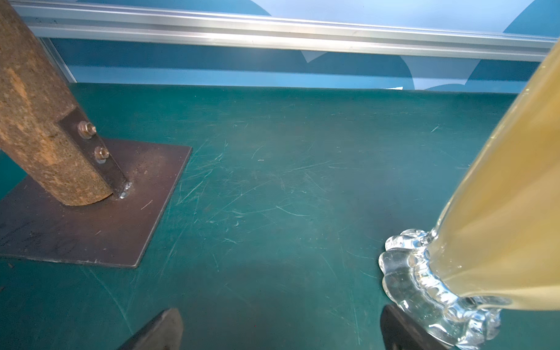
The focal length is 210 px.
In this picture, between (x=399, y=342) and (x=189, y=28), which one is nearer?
(x=399, y=342)

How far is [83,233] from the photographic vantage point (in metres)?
0.17

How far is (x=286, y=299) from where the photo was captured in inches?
5.98

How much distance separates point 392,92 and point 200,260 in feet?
1.33

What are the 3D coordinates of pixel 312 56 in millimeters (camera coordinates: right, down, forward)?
(54, -185, 357)

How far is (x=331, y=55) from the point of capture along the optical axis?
1.179ft

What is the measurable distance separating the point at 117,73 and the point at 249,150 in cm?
25.5

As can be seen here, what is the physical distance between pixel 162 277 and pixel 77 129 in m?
0.12

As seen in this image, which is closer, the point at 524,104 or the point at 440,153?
the point at 524,104

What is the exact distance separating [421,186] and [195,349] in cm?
26.4

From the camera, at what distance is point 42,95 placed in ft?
0.41

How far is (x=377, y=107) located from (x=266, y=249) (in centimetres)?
29.2

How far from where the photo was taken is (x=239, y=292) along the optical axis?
0.15 m

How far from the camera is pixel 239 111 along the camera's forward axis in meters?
0.30

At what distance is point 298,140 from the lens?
0.27m

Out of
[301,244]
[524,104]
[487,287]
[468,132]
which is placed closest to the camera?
[524,104]

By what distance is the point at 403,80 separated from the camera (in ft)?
1.30

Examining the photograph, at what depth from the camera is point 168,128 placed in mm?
264

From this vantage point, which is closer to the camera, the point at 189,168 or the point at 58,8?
the point at 189,168

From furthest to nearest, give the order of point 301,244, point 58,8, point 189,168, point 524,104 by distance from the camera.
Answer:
point 58,8, point 189,168, point 301,244, point 524,104

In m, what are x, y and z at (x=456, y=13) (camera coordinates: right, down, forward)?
(0.296, -0.253, 0.361)

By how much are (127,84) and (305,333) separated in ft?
1.28

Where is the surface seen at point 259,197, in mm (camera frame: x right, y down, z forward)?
(-21, 22, 210)
